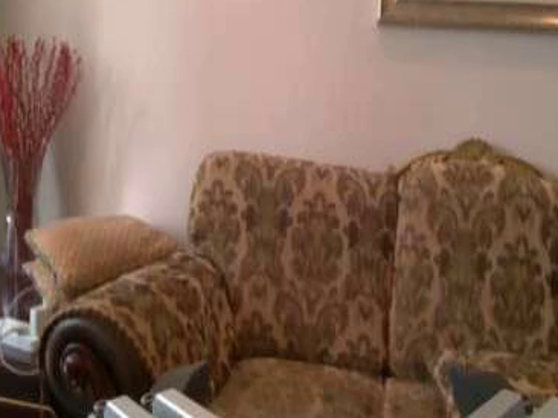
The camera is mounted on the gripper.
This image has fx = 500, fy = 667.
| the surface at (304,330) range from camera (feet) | 6 |
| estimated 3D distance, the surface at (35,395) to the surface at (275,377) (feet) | 2 |
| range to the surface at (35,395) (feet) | 5 |
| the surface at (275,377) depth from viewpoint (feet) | 5 |
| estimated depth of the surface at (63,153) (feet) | 7 |
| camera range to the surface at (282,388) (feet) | 5 |
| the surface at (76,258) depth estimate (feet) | 6 |
